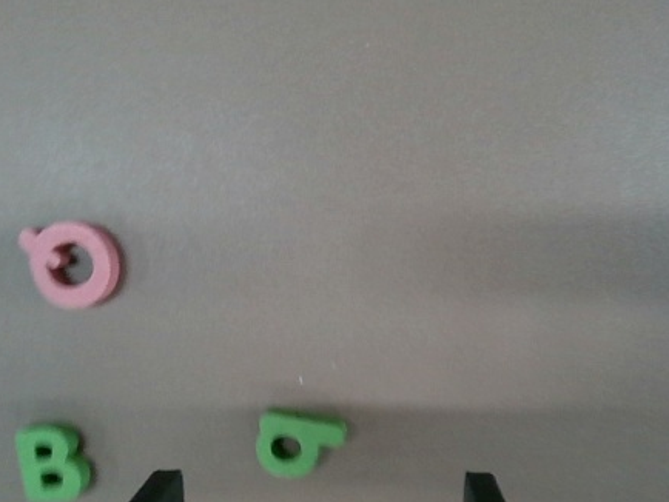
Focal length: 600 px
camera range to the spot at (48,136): 23.3cm
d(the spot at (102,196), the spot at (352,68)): 10.5cm
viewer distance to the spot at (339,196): 22.1cm
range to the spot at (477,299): 21.8cm
